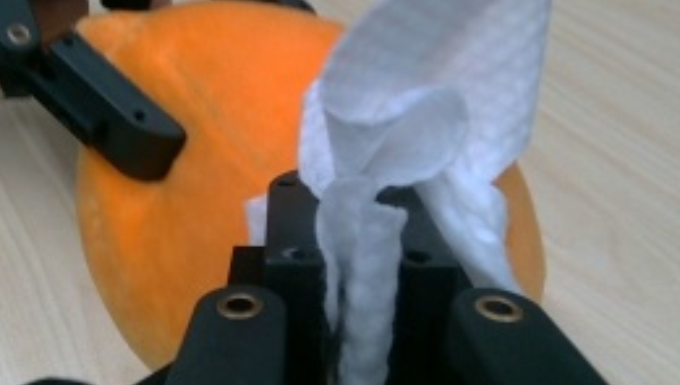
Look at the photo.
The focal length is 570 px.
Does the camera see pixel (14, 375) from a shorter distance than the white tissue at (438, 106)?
no

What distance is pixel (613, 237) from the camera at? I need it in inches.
9.5 in

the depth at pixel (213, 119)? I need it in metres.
0.119 m

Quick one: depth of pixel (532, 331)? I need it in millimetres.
67 mm

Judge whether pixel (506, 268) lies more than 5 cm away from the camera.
yes

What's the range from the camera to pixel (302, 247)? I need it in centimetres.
8.0 cm

